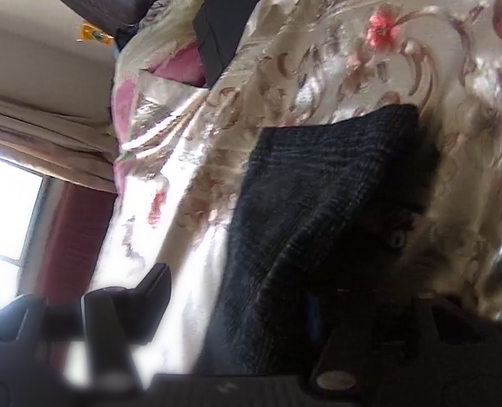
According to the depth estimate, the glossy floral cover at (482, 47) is 89 mm from the camera.
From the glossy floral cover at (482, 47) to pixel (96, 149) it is 2241 mm.
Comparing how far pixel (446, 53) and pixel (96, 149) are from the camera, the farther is pixel (96, 149).
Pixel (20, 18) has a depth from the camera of 1646 mm.
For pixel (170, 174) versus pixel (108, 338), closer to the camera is pixel (108, 338).
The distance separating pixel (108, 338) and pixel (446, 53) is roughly 131 mm.
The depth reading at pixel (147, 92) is 642 mm.
